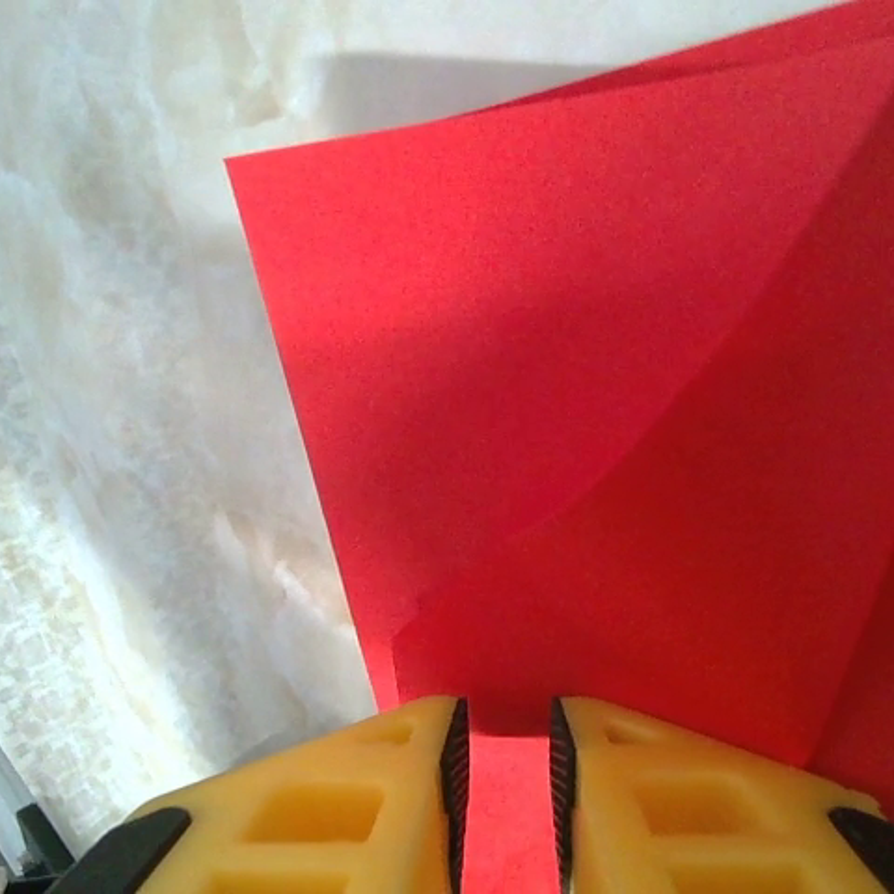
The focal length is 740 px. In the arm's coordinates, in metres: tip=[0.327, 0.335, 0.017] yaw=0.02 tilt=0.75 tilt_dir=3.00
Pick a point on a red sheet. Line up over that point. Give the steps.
Red sheet: at (628, 334)
Going straight down, the gripper lands at: (526, 720)
Error right in the image ≈ 0.012 m
Error up in the image ≈ 0.051 m
Image right, in the arm's axes = (cos(yaw), sin(yaw)) = (cos(0.02), sin(0.02)) = (1.000, 0.020)
Image up, in the arm's axes = (-sin(yaw), cos(yaw)) = (-0.020, 1.000)
Move = error right × image right + error up × image up = 0.012 × (1.000, 0.020) + 0.051 × (-0.020, 1.000) = (0.011, 0.051) m
Target = tip + move = (0.327, 0.335) + (0.011, 0.051) = (0.338, 0.386) m
Distance to move = √(0.011² + 0.051²) = 0.052 m
Lined up already (within 0.02 m)? 0.052 ≥ 0.02, so no
